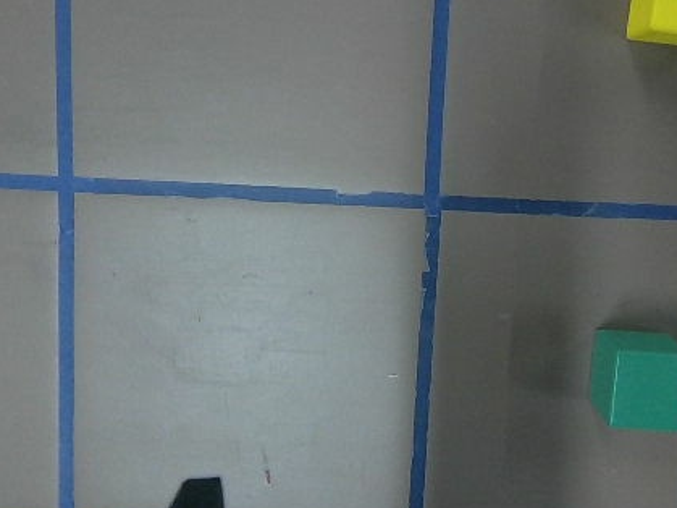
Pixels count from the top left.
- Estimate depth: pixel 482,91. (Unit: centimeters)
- 47.4 centimeters
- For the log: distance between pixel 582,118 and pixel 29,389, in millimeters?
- 414 millimeters
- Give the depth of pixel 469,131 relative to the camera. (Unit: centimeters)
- 47.9 centimeters
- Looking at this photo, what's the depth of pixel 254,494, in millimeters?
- 534 millimeters
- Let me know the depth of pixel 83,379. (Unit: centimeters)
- 52.8 centimeters
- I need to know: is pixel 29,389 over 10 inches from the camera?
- yes
